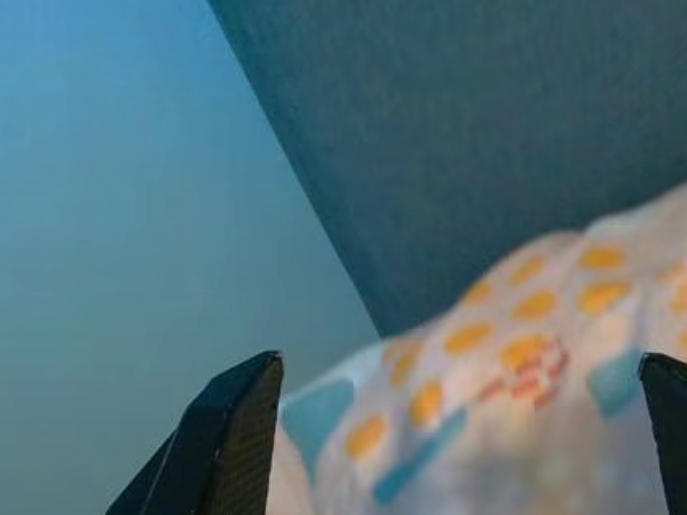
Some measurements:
> How far off is the spot at pixel (371,225) from whoever took this picture, in centimetres? Format: JSON
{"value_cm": 30.7}
> Is it the spot at pixel (401,191) or the spot at pixel (132,504) that's farther from the camera? Format: JSON
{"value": "spot at pixel (401,191)"}
> Please compute the straight-line distance between the spot at pixel (132,504) and the spot at pixel (550,112). (Unit: centimetres) Format: JSON
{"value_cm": 26.3}
